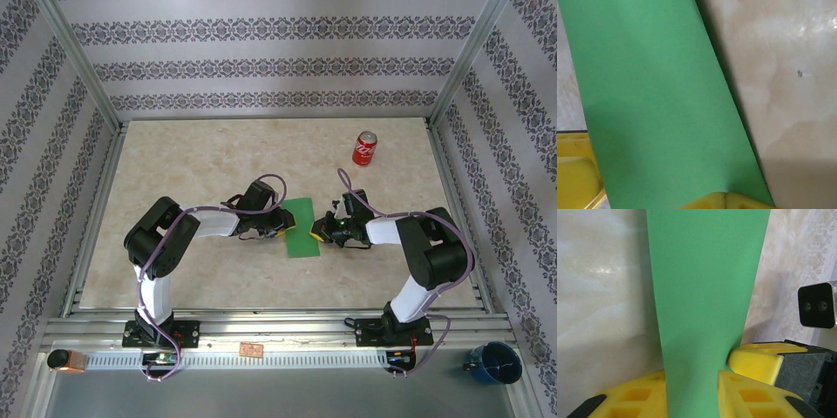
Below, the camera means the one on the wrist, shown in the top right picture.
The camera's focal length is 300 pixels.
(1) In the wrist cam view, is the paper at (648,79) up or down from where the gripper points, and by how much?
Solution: 3.5 cm up.
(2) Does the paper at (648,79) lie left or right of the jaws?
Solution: Left.
